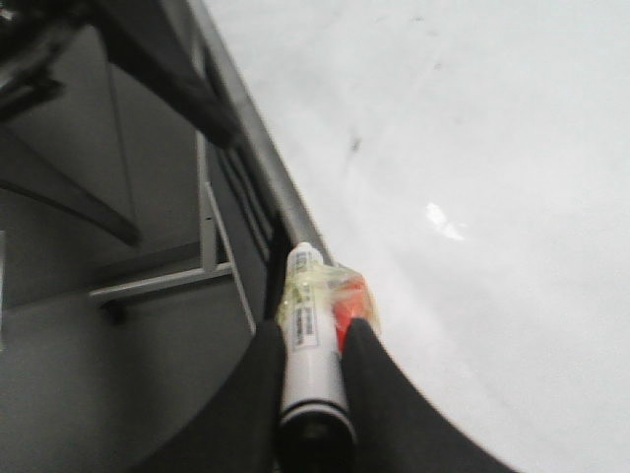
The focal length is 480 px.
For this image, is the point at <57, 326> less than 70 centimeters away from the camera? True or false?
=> False
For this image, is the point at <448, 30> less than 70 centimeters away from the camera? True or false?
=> True
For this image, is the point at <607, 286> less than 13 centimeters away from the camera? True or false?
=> False
